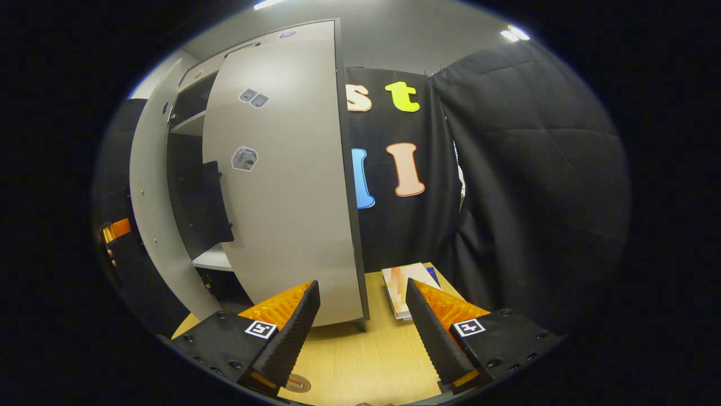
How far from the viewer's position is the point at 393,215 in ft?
2.929

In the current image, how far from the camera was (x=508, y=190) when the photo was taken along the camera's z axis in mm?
569

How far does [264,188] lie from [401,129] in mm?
818

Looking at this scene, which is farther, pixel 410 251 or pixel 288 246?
pixel 410 251

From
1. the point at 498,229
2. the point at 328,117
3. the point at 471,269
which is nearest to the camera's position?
the point at 328,117

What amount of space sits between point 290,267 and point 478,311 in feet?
1.097

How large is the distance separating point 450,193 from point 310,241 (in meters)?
0.845

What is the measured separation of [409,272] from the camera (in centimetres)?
64.4

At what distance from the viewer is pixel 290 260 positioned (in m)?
0.319

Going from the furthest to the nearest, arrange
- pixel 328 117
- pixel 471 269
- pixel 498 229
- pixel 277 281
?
pixel 471 269, pixel 498 229, pixel 277 281, pixel 328 117

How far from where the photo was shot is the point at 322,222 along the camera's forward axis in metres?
0.313

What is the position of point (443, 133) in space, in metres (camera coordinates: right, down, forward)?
(0.461, -0.477, 0.884)

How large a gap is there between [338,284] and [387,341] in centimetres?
36.6

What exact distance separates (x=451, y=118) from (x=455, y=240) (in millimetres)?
801

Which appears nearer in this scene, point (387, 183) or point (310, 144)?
point (310, 144)

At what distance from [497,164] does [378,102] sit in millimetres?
690

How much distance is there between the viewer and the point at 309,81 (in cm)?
24.3

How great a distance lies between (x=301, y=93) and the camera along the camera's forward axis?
0.247m

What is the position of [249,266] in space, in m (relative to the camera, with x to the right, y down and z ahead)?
(-0.236, 0.140, 0.304)

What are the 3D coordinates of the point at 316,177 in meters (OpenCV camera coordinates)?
(-0.078, -0.057, 0.292)

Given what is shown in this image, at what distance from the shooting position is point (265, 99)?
23.4 cm

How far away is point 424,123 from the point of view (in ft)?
2.931
